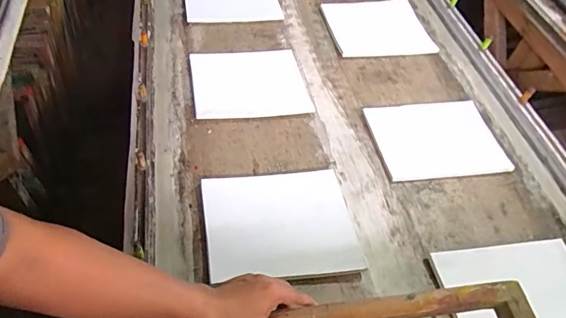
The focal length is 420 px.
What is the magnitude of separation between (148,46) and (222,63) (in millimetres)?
183

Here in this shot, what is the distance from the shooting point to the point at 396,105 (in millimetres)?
991

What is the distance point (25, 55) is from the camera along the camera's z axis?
1311mm

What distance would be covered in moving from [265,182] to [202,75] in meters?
0.32

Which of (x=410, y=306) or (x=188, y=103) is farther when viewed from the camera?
(x=188, y=103)

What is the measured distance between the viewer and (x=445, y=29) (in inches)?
45.90

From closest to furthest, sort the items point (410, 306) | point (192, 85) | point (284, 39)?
point (410, 306), point (192, 85), point (284, 39)

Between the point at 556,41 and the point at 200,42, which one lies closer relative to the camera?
the point at 200,42

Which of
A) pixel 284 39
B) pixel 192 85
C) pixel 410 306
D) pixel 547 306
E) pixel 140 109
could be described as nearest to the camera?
pixel 410 306

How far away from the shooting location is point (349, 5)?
1.18m

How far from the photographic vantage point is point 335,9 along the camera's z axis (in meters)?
1.17

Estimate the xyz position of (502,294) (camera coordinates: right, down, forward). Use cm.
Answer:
(29.4, 18.1, 61.8)

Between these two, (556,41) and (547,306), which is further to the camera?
(556,41)

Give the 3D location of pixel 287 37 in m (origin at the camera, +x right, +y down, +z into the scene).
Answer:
(0.008, -0.322, 1.087)

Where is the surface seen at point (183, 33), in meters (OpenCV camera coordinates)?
(-0.259, -0.322, 1.030)

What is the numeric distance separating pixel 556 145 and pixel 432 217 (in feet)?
1.15

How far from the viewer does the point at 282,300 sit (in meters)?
0.58

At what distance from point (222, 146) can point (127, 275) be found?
43.0 centimetres

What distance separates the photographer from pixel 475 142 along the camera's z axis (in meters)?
0.96

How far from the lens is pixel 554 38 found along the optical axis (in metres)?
1.30

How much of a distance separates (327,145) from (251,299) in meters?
0.44

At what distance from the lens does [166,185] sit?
79.3 centimetres

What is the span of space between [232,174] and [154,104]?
25.1cm
